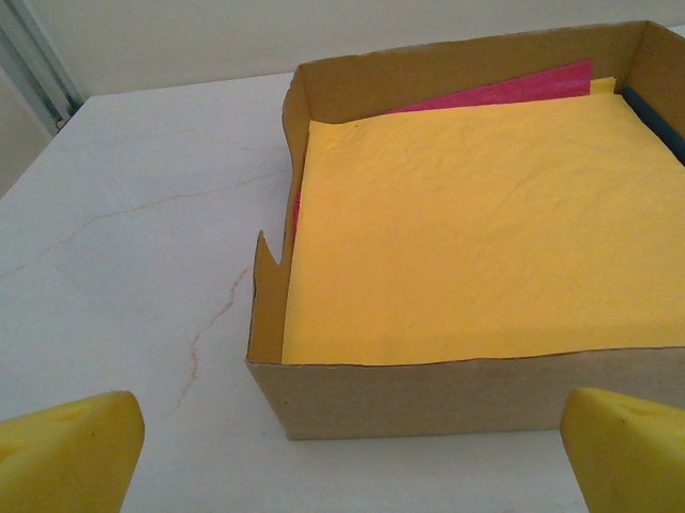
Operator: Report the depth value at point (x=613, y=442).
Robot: About 0.077 m.
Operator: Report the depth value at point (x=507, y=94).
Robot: About 0.268 m.
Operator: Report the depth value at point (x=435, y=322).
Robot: About 0.173 m.
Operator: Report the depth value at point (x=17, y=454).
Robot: About 0.066 m.
